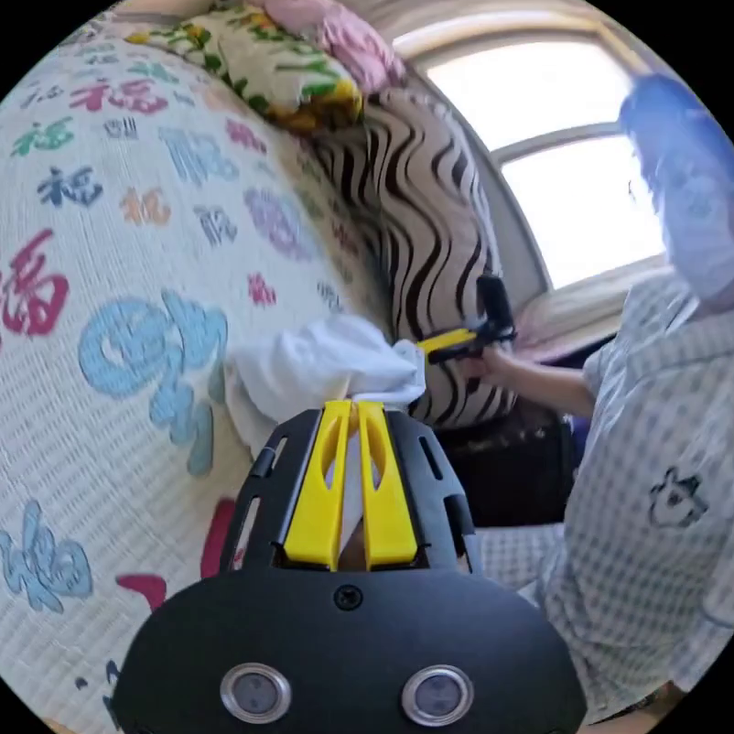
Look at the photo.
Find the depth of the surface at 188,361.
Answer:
About 20.5 cm.
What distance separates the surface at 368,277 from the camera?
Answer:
About 71.3 cm.
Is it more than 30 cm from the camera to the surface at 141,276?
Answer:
No.
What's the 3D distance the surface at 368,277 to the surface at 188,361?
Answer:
About 58.9 cm.
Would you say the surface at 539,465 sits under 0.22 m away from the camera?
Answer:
No.
